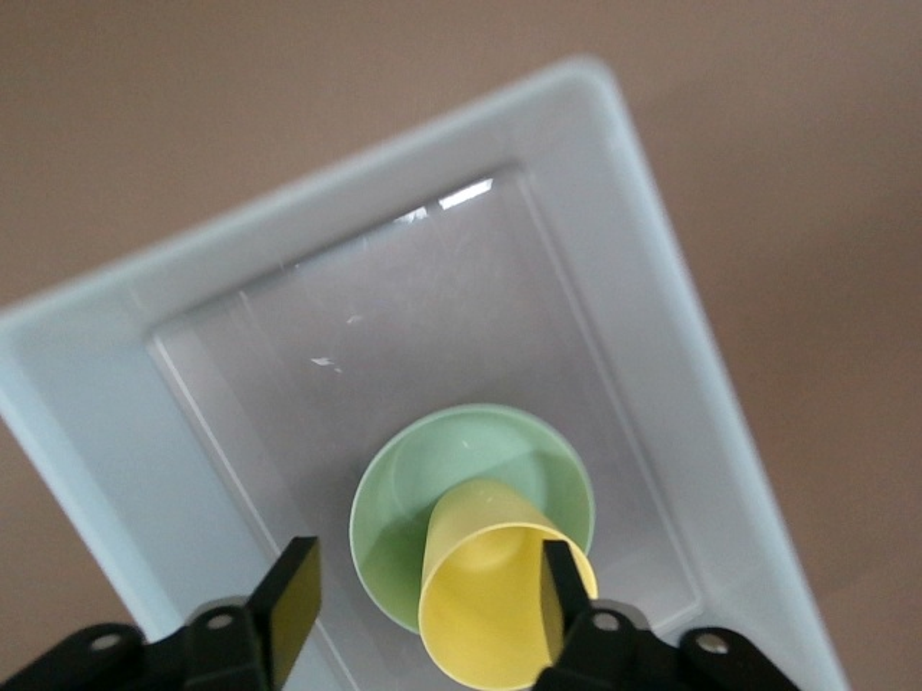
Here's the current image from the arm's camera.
fingertip offset to the tipped cup at [490, 598] ... right 2.3 cm / down 7.7 cm / forward 11.8 cm
TCP to the bowl at [476, 461] along tool axis ... 14.8 cm
fingertip-to-bowl at [476, 461] lateral offset ... right 1.6 cm
